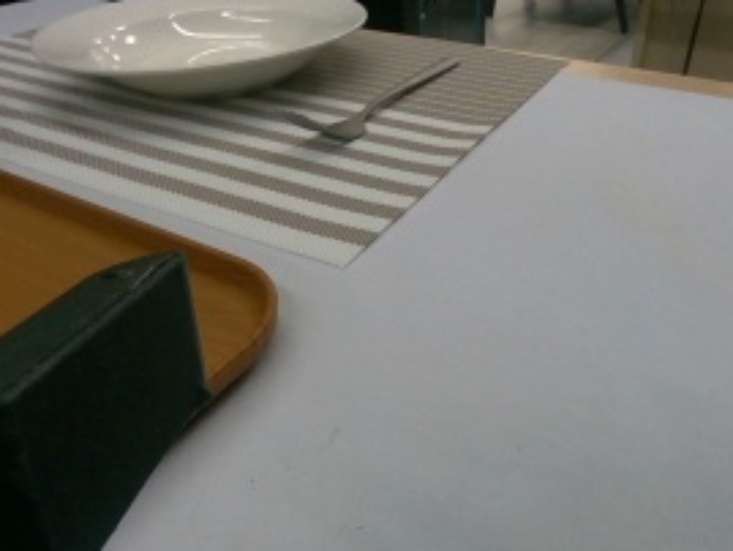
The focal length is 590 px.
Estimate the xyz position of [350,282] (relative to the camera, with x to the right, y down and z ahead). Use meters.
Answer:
(-0.005, 0.003, 0.229)

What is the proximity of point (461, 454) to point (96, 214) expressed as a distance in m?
0.184

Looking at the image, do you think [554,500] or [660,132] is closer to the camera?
[554,500]

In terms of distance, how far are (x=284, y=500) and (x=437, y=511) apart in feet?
0.129

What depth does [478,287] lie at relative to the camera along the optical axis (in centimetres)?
21.8

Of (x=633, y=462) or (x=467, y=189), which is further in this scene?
(x=467, y=189)

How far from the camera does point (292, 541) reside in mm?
145

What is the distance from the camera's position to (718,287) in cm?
20.4

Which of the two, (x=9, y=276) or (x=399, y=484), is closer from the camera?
(x=399, y=484)

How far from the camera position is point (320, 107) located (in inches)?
14.85

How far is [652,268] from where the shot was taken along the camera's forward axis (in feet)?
0.713

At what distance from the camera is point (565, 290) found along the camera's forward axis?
21.2cm

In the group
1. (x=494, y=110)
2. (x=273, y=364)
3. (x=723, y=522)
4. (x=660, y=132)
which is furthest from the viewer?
(x=494, y=110)

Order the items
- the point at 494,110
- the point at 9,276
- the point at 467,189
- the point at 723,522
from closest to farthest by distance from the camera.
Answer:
the point at 723,522
the point at 9,276
the point at 467,189
the point at 494,110

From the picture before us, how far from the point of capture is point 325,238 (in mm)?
255

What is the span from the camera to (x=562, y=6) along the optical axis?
351.9 cm

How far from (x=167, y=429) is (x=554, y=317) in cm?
15.1

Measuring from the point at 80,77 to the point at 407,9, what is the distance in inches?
50.04

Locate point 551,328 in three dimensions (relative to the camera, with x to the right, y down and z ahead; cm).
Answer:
(6.3, 1.8, 19.6)

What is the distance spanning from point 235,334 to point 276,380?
0.024m

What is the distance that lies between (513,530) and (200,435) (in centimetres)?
9.1

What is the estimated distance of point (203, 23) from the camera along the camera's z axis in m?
0.484

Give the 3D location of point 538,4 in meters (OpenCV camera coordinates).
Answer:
(1.067, -1.690, 3.578)
